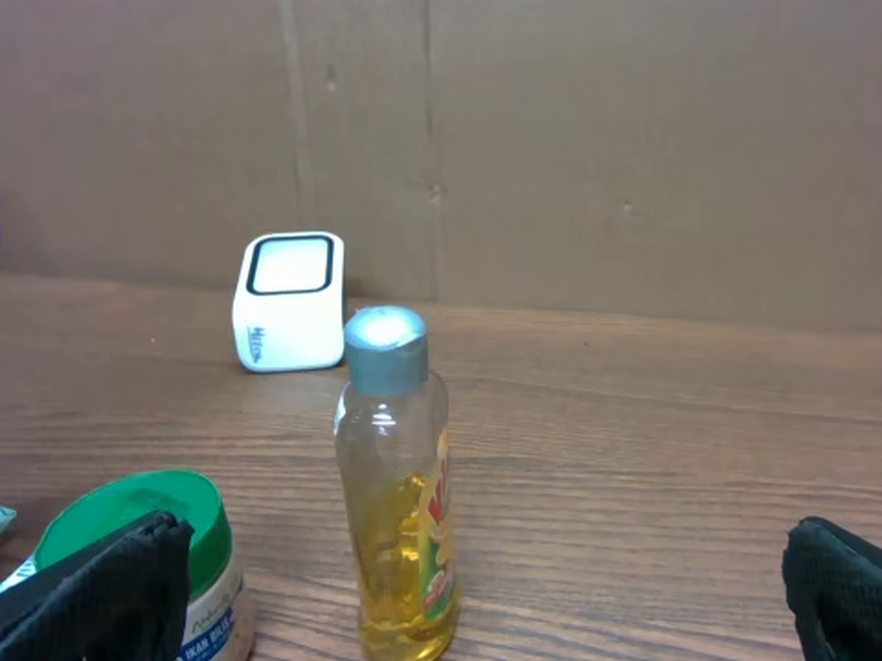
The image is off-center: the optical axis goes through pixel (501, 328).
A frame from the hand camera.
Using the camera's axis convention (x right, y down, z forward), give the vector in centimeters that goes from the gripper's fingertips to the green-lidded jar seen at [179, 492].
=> (-13.8, 3.6, 15.8)
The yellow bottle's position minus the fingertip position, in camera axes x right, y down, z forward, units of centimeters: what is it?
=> (-4.2, -0.2, 13.0)
